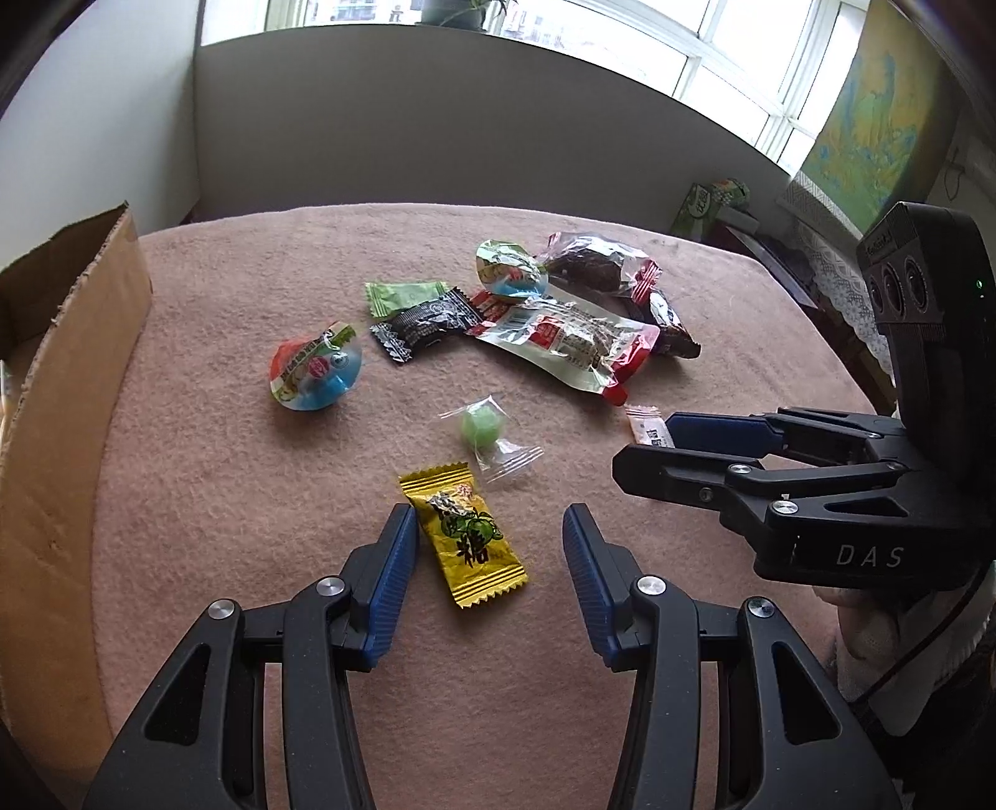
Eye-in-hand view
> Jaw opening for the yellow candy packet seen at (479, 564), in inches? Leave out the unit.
0.8
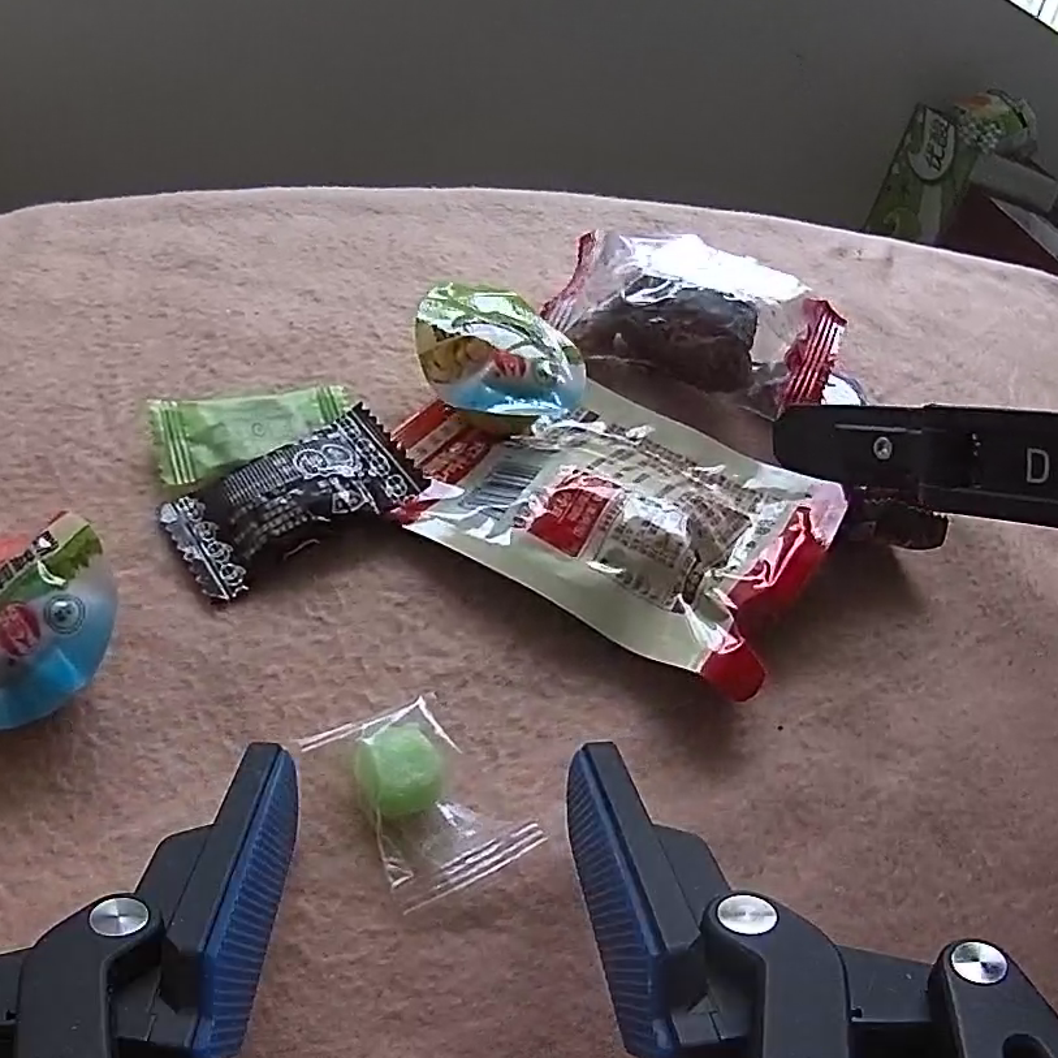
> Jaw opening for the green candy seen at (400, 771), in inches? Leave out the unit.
0.6
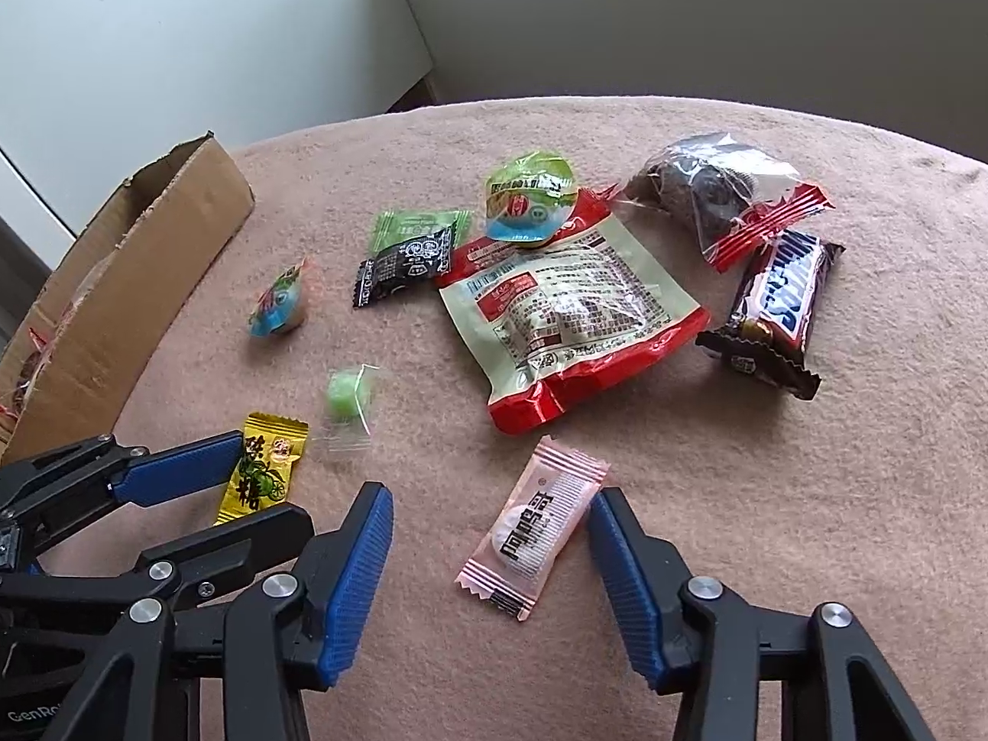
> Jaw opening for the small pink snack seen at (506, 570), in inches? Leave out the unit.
0.8
